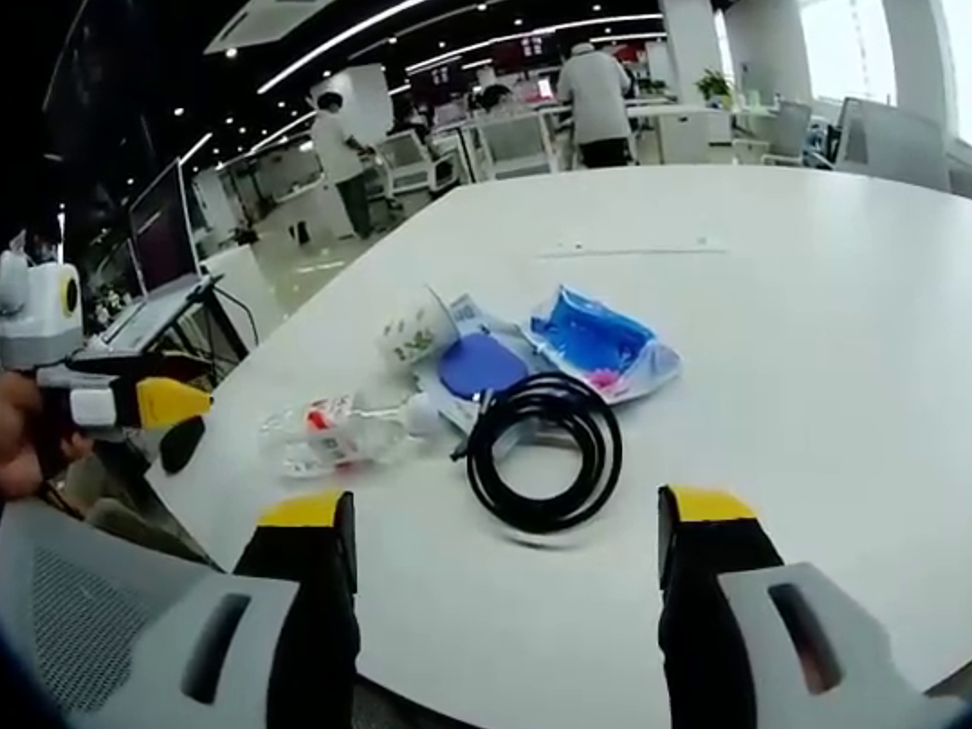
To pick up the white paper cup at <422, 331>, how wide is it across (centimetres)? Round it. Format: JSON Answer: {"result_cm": 5}
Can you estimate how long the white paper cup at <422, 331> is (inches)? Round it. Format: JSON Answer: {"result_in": 3}
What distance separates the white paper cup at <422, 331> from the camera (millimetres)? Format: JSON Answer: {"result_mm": 380}
